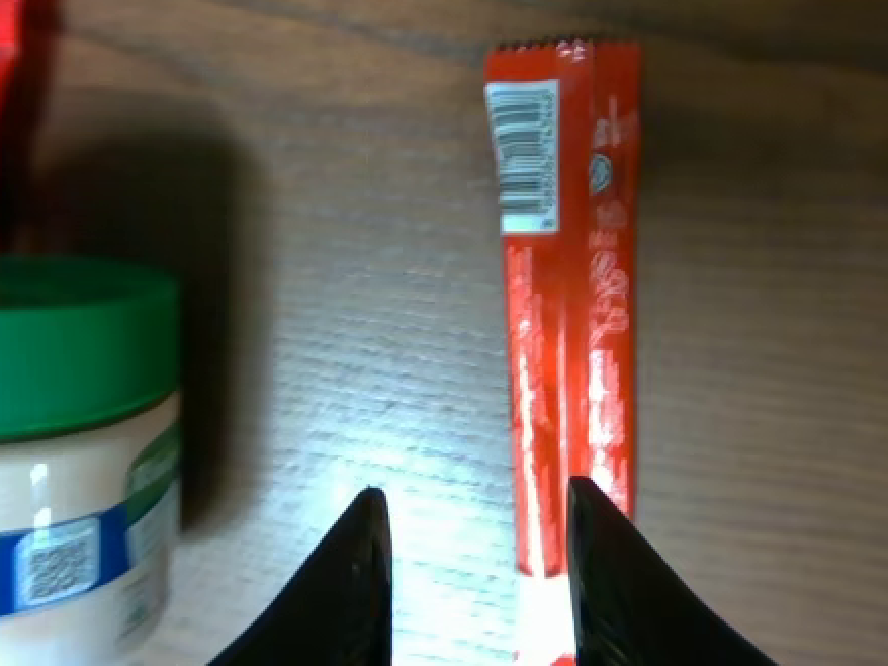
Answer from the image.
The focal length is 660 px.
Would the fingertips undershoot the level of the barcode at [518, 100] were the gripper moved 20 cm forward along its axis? no
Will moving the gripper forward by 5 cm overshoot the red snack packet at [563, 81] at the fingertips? no
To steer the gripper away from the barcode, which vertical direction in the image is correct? down
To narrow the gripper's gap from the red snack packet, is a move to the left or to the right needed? right
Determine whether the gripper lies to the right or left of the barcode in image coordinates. left
